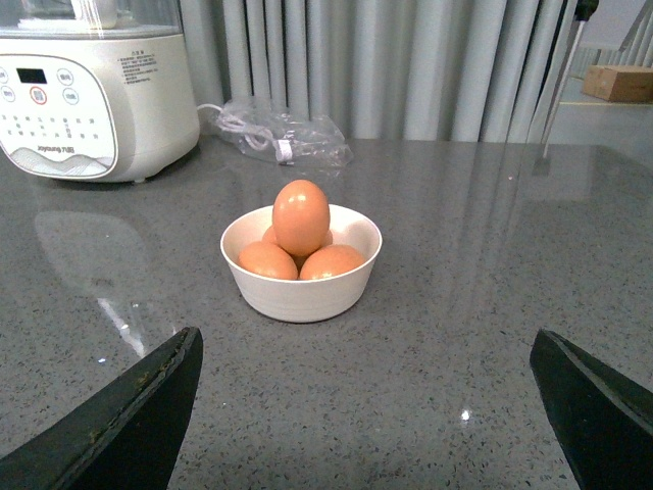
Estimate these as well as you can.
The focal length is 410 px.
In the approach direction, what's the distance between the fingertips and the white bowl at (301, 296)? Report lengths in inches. The white bowl at (301, 296): 5.6 inches.
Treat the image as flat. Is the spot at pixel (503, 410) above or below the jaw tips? The spot at pixel (503, 410) appears below the jaw tips in the image.
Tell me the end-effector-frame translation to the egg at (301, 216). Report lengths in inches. The fingertips will meet the egg at (301, 216) after a gripper-frame move of 1.0 inches left, 2.1 inches down and 7.2 inches forward.
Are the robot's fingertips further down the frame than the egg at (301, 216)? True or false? True.
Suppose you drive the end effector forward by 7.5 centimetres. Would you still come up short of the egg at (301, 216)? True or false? True.
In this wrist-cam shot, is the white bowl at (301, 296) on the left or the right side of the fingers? Left.
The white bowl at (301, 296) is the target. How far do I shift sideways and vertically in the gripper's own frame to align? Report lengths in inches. The alignment correction needed for the white bowl at (301, 296) in the gripper's frame is 1.0 inches left and 3.6 inches down.
